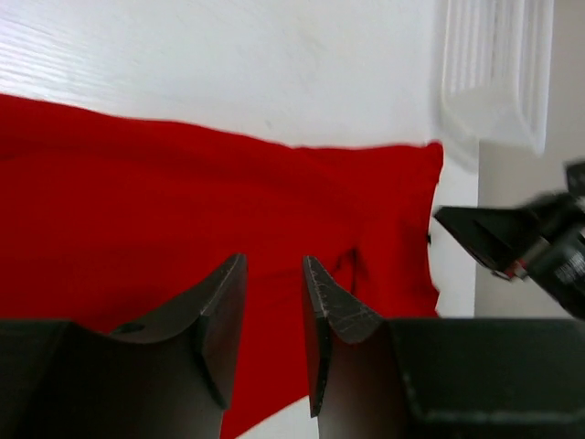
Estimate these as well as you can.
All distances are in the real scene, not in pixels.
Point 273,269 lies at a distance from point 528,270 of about 25.2 cm.
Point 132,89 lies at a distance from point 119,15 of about 3.7 cm.
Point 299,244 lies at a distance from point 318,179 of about 5.7 cm.
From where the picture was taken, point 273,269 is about 27.2 cm away.
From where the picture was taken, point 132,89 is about 19.2 cm away.
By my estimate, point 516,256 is 34.7 cm from the camera.
